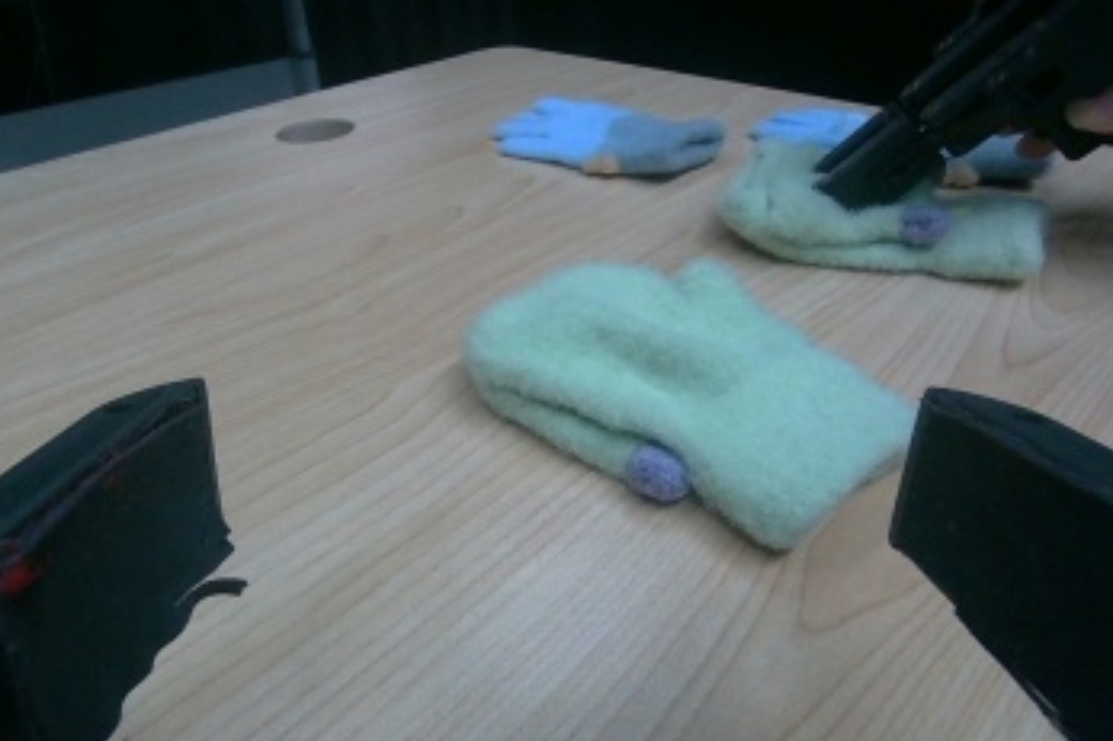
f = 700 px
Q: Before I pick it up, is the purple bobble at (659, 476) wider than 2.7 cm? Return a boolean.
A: false
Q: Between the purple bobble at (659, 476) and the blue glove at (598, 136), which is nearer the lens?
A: the purple bobble
